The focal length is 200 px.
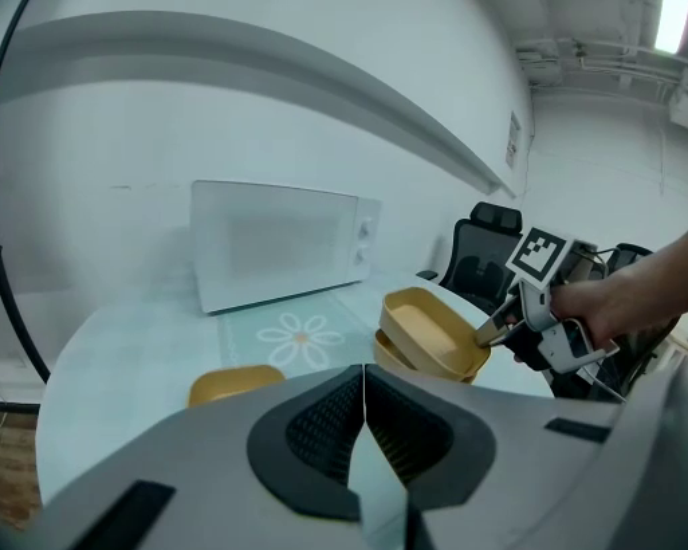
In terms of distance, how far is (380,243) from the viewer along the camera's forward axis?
3.678ft

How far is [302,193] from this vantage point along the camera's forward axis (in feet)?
1.285

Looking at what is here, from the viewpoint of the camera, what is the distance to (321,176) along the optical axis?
31.01 inches

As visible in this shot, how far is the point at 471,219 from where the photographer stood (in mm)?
1224

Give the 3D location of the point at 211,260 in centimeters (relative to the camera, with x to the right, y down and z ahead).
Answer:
(-23.9, -2.4, 33.3)

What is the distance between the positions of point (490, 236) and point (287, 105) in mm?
1358

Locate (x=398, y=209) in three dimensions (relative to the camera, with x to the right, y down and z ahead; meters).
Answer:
(0.314, -0.376, 1.104)

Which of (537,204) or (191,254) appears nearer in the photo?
(191,254)

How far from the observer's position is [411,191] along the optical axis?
3.605ft

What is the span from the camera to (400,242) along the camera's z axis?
1217 millimetres

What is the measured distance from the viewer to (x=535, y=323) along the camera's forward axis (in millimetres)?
157

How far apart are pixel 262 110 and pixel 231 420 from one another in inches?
33.05

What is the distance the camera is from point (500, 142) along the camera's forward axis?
1292 millimetres

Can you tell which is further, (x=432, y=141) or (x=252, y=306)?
(x=432, y=141)

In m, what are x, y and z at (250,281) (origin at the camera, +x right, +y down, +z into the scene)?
(-0.191, 0.013, 0.396)

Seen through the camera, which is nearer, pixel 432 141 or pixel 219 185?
pixel 219 185

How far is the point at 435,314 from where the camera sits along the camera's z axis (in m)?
0.331

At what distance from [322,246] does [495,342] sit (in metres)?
0.392

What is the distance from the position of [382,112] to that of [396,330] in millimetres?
1012

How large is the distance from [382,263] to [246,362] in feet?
3.303

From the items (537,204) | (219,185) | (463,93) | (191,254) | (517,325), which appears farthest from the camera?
(537,204)

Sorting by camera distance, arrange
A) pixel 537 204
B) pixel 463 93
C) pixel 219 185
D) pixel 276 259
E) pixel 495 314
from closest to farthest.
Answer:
pixel 495 314
pixel 219 185
pixel 276 259
pixel 463 93
pixel 537 204

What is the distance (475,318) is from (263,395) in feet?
1.949
